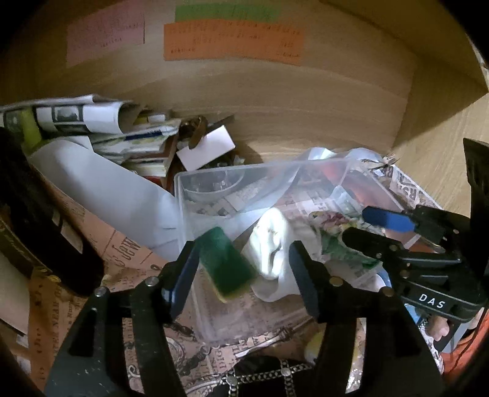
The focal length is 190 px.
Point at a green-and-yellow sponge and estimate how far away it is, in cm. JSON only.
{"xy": [228, 263], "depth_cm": 15.7}
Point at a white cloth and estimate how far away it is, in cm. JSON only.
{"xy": [271, 244], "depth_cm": 14.7}
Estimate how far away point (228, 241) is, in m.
0.172
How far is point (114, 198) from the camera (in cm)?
15.9
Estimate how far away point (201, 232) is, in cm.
22.0
